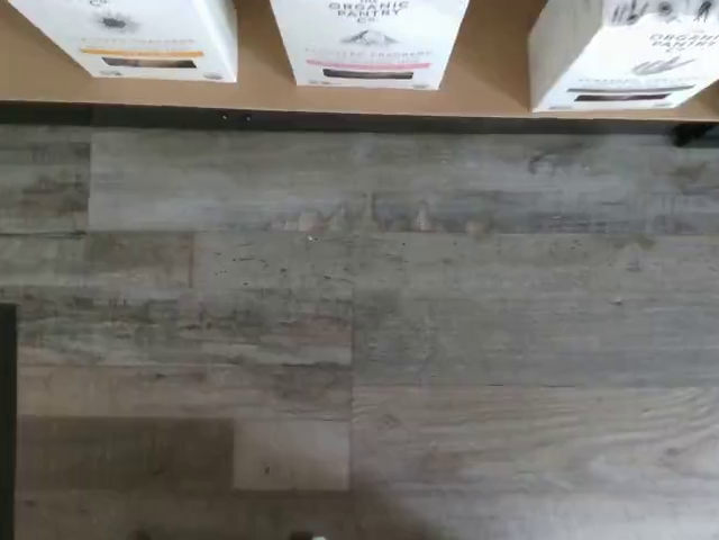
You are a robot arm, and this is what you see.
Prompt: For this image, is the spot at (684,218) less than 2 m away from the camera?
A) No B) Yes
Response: B) Yes

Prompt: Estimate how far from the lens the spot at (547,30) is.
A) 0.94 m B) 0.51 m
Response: B) 0.51 m

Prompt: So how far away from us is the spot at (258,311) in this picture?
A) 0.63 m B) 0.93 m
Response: A) 0.63 m

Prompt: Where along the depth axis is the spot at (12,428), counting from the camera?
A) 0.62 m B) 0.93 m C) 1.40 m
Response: A) 0.62 m

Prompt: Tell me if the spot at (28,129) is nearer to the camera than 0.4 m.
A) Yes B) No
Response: B) No

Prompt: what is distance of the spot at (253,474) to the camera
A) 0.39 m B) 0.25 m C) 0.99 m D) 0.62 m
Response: D) 0.62 m

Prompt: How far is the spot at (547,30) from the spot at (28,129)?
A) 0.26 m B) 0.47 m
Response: B) 0.47 m

